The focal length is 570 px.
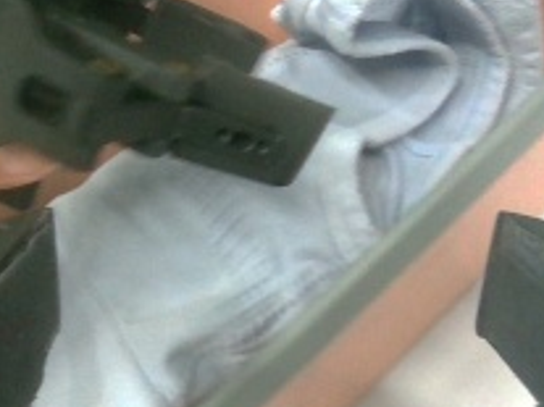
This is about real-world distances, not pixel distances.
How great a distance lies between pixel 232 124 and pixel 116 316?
92 mm

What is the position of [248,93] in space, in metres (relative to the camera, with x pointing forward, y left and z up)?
(0.141, 0.006, 0.027)

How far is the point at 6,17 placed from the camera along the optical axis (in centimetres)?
9.9

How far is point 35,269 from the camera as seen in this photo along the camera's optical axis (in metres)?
0.082

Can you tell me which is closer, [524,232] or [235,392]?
[524,232]

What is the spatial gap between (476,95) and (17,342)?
21.8 cm

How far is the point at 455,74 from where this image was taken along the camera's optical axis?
9.60 inches

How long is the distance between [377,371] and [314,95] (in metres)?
0.123

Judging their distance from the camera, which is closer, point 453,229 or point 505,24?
point 453,229

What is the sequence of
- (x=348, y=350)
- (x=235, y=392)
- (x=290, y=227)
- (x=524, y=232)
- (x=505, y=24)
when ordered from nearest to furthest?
(x=524, y=232) < (x=235, y=392) < (x=348, y=350) < (x=290, y=227) < (x=505, y=24)

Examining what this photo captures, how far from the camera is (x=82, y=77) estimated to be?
106mm

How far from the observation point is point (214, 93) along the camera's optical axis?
0.136 meters

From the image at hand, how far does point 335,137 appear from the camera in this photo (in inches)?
8.06

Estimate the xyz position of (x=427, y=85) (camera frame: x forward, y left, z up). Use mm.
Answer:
(249, -64, 50)

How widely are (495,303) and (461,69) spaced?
0.566 ft

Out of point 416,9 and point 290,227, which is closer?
point 290,227

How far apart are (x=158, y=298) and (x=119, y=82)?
0.337ft

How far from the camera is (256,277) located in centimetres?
18.8

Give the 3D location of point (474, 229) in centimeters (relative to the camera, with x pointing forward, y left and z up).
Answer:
(18.7, -6.3, -0.8)

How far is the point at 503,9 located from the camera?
21.6 cm

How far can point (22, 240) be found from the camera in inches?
3.17

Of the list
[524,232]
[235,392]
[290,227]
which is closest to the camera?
[524,232]
